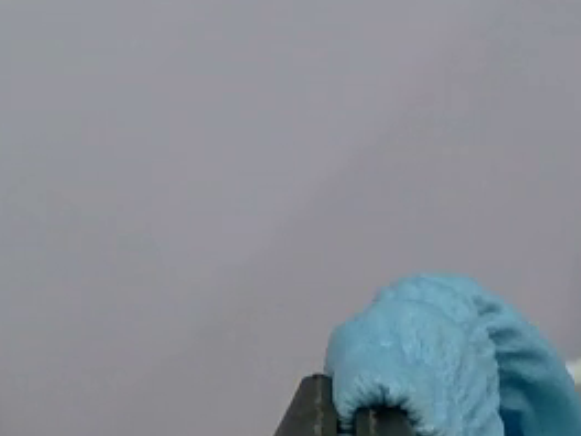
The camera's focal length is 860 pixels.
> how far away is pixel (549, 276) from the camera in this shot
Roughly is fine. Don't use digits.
Eighty-three centimetres.
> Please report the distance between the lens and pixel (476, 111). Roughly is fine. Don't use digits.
Seventy-six centimetres.
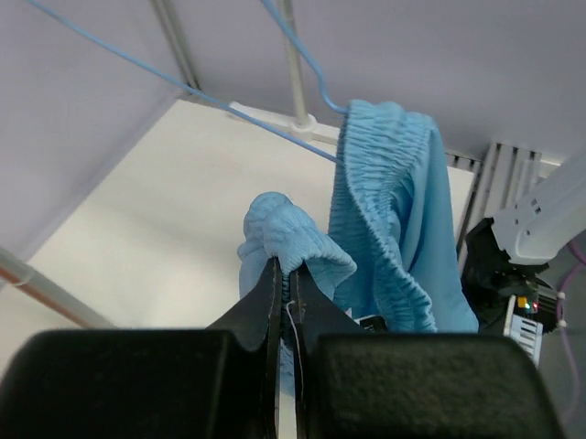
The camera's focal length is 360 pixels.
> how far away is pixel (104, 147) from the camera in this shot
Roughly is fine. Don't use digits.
Seventy-seven centimetres.
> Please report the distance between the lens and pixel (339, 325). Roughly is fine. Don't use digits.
Eight centimetres.
